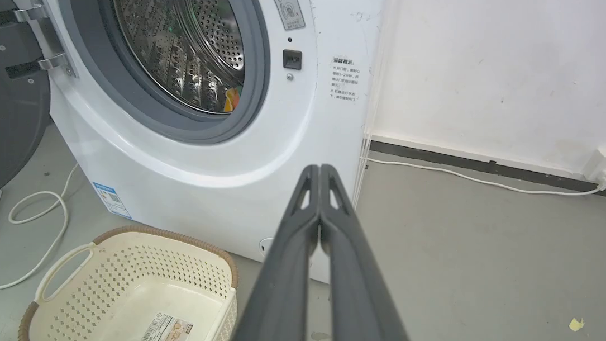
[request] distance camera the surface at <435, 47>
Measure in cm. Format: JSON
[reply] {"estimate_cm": 70.6}
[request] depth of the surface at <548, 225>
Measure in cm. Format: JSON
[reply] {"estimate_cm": 71.6}
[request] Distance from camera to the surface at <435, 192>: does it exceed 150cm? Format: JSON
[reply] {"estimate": false}
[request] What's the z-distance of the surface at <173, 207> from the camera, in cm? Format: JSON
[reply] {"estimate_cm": 59.3}
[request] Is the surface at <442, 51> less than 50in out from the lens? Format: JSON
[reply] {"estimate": true}
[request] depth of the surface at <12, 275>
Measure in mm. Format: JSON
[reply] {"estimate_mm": 630}
